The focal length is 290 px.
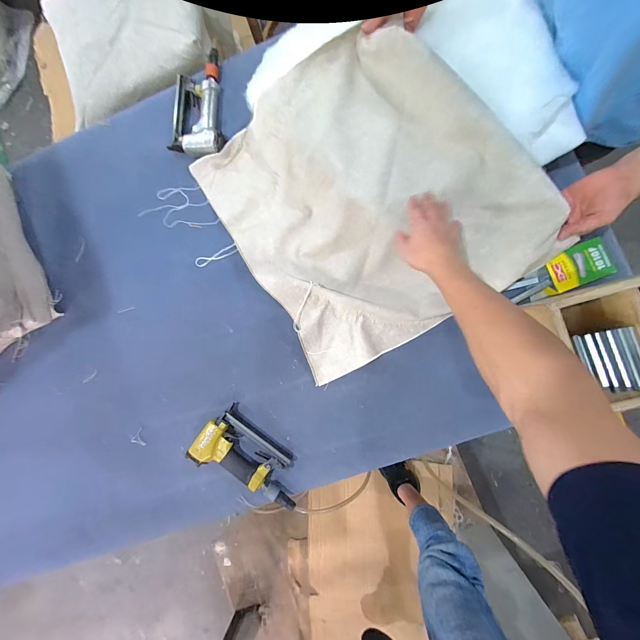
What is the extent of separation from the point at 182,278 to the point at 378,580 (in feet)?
4.155

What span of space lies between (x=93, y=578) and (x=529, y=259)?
246.8 centimetres

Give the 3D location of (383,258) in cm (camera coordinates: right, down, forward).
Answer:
(13.2, -12.9, 61.5)

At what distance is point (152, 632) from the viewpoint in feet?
5.148

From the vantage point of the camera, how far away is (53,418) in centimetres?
73.0

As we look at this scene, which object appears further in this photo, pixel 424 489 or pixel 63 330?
pixel 424 489

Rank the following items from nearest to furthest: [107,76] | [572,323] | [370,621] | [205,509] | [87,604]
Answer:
[572,323] < [205,509] < [107,76] < [370,621] < [87,604]

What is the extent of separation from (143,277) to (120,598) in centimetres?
196.1

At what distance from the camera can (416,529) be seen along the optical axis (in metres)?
0.820

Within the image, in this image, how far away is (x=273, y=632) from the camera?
3.806 feet

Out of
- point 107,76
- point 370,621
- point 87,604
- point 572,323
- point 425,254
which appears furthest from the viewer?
point 87,604

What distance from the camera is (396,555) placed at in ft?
3.547

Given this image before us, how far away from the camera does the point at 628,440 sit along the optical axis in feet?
0.703

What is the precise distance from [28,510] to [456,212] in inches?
47.32

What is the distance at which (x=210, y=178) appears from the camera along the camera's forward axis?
70.1 cm

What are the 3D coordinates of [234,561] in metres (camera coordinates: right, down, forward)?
(-0.343, 0.966, 1.177)

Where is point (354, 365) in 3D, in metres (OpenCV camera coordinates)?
(0.074, 0.100, 0.639)

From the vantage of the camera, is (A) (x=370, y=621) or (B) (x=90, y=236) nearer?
(B) (x=90, y=236)

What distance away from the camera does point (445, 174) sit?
55.2 cm

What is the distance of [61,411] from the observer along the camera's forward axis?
2.372 ft

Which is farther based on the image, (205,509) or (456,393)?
(205,509)

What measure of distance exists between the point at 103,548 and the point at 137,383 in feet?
1.268

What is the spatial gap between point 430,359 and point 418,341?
0.044m
